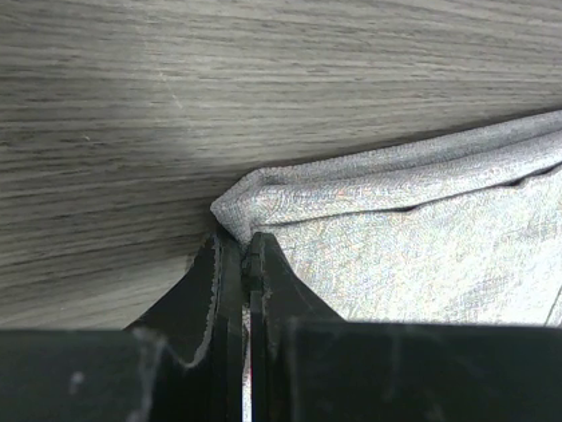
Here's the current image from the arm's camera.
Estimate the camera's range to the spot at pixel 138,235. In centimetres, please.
Roughly 13.7 cm.
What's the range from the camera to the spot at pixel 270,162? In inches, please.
Roughly 5.9 in.
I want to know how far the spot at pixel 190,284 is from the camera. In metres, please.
Roughly 0.099 m.
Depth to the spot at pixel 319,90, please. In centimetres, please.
Roughly 14.7 cm.
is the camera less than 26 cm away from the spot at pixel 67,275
Yes.
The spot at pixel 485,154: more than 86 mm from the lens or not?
Yes.
